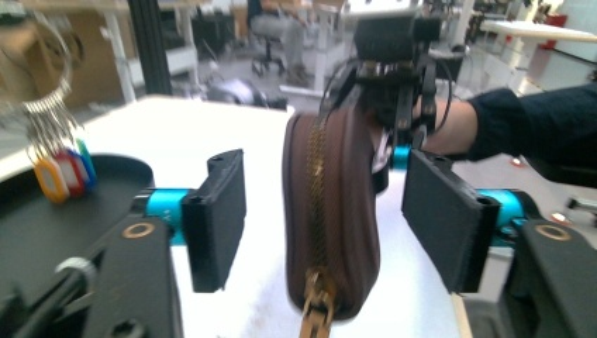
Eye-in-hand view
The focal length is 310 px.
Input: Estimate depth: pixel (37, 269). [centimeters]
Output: 25.0 cm.
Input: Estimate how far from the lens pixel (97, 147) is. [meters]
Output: That's 0.438 m.
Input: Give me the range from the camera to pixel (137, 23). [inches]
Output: About 46.6 in.
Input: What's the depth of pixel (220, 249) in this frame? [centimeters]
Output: 8.3 cm or so.
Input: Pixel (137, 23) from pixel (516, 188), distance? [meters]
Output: It's about 2.102 m.
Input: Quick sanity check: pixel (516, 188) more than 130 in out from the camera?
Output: No.
